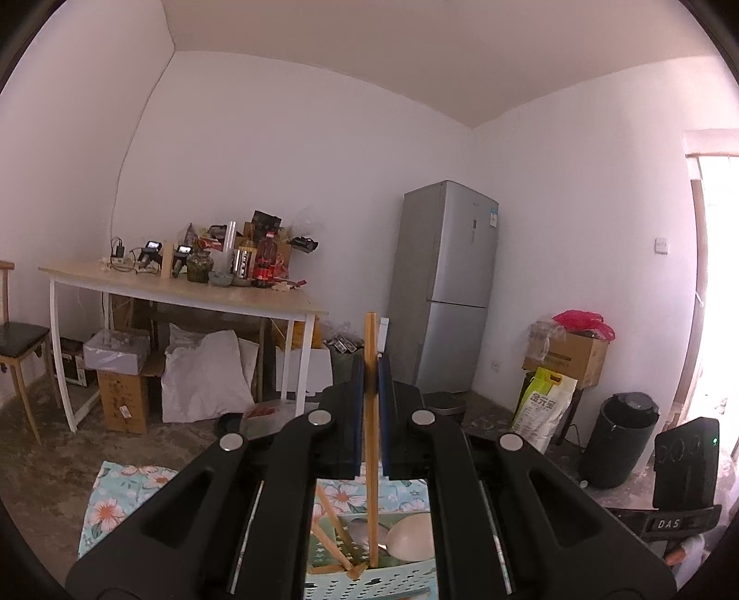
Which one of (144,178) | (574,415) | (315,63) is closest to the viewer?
(574,415)

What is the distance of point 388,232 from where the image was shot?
7.982 ft

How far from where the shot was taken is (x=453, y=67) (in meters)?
1.810

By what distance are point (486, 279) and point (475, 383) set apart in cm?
88.9

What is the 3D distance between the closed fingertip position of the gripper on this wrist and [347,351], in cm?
196.3

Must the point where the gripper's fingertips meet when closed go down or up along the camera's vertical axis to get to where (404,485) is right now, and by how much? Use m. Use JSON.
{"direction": "down", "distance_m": 0.301}

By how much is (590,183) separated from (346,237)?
1.966 m

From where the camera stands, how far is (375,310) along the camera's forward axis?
7.976 feet

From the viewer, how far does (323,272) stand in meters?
2.227

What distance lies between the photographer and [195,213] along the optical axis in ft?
5.923

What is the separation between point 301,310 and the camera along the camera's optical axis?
935 mm

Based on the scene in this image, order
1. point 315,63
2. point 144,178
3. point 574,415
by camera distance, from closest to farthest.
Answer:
1. point 574,415
2. point 144,178
3. point 315,63

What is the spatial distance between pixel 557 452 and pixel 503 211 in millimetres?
1935

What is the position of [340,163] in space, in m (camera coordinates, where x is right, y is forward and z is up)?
(-0.260, 2.216, 1.101)

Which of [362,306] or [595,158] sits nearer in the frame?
[595,158]

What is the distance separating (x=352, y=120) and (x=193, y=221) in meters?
1.605

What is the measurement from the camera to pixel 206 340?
1.268 metres

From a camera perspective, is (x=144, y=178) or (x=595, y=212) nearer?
(x=595, y=212)

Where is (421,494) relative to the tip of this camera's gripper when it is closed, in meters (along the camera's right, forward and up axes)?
(0.086, 0.264, -0.310)

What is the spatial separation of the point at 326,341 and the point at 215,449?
204.9cm

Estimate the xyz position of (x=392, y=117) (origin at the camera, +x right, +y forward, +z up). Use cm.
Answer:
(20.6, 235.5, 170.2)

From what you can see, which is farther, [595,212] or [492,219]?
[492,219]

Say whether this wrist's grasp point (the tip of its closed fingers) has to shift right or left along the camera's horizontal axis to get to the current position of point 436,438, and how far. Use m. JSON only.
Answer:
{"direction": "right", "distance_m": 0.018}

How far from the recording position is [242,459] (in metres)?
0.060

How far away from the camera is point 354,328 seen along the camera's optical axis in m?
2.358

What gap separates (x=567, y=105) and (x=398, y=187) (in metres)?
1.767

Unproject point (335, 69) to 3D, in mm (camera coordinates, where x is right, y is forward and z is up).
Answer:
(-344, 2050, 2131)
